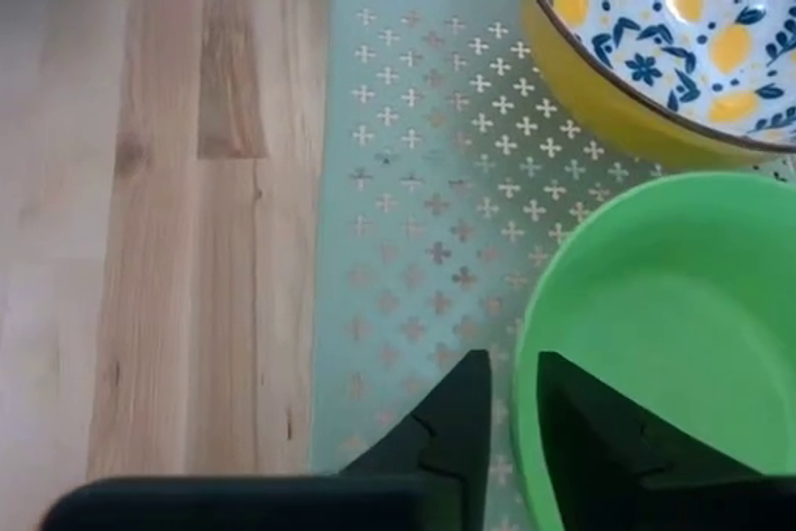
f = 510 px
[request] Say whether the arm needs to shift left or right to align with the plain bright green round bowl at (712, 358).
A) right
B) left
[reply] A) right
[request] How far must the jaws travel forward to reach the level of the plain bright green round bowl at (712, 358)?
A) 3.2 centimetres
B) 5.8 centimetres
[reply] A) 3.2 centimetres
